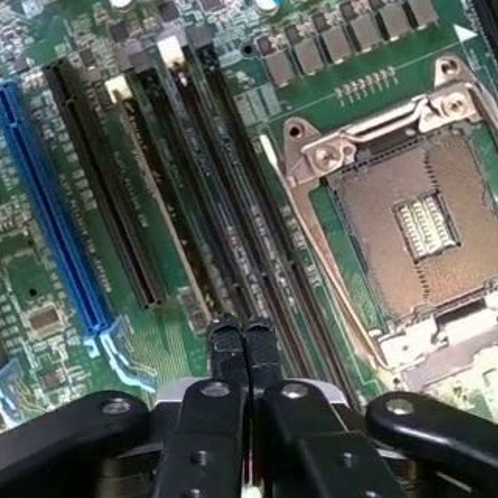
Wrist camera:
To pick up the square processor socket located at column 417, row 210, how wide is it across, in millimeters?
48 millimeters
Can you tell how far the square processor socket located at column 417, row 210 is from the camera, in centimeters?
21.0 centimeters
